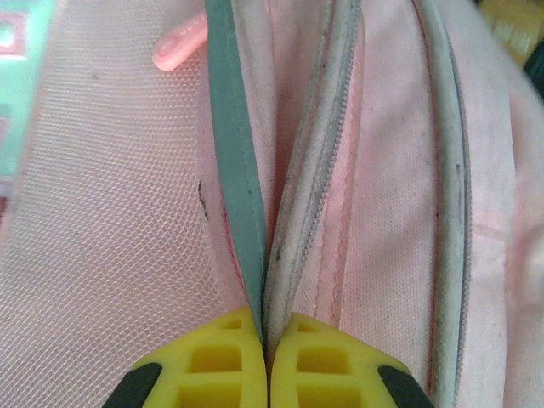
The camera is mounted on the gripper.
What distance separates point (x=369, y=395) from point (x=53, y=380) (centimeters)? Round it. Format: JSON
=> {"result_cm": 10}
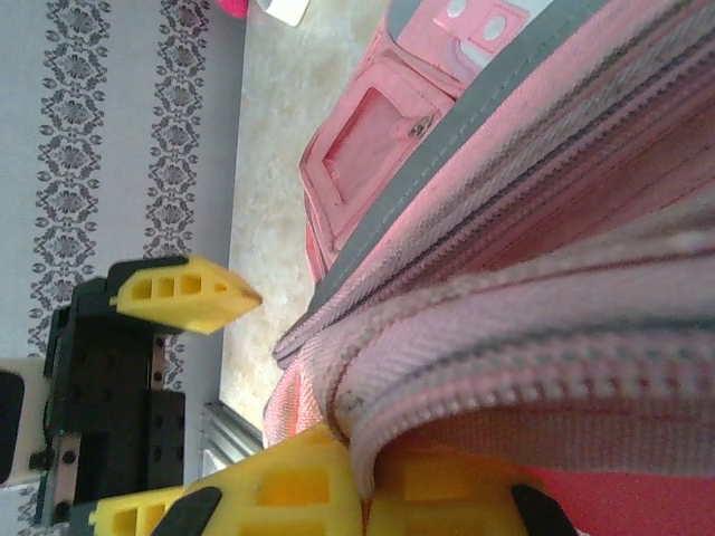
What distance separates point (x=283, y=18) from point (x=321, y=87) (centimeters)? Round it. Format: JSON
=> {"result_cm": 11}
